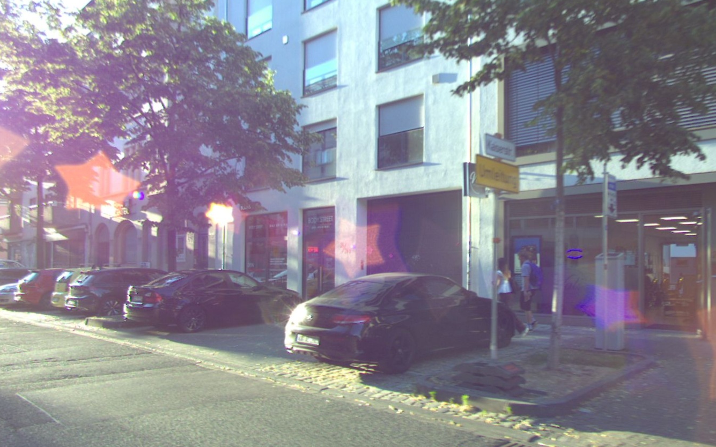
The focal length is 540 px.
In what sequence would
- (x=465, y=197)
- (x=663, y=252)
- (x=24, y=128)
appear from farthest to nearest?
(x=663, y=252) > (x=24, y=128) > (x=465, y=197)

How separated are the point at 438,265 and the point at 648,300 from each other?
5.90 meters

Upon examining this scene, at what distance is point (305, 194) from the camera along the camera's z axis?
62.7 ft

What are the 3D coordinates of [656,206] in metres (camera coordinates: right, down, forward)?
(6.45, -0.37, 11.03)

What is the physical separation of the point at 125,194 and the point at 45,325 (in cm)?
1566

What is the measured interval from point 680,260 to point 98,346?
27.6 m

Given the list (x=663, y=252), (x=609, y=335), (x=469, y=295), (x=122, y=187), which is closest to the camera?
(x=469, y=295)

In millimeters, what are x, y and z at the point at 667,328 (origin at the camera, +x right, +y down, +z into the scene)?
(6888, 2253, 11165)

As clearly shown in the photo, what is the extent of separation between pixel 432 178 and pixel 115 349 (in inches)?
346

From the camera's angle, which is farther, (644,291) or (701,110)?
(644,291)

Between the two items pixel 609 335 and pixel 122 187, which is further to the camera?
pixel 122 187

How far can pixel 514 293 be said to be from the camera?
10.6 meters

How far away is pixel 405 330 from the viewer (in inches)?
302

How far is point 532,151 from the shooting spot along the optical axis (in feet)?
43.0

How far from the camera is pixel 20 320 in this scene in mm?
17115

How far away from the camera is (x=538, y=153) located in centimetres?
1298

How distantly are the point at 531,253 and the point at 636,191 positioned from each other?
2.68m

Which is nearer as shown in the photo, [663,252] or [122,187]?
[663,252]

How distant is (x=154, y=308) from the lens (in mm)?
12008

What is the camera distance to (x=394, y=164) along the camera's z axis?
53.3ft

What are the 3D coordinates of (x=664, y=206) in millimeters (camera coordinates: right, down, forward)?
(6600, -371, 10973)

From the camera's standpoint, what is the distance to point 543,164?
1239 centimetres

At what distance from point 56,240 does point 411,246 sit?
29915 mm
